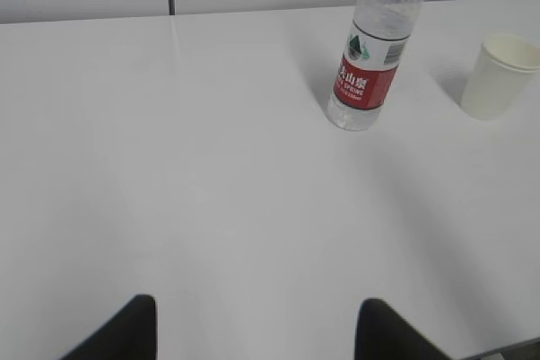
How far to the side of the end effector does the bottle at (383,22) lie? No need to be exact. -> Right: 0.12 meters.
Would moving the gripper 0.7 meters in its pointing direction leave it still before the bottle? True or false? -> False.
Vertical misalignment, gripper frame, to the bottle: how much and which way? No need to be exact. -> Up: 0.08 meters.
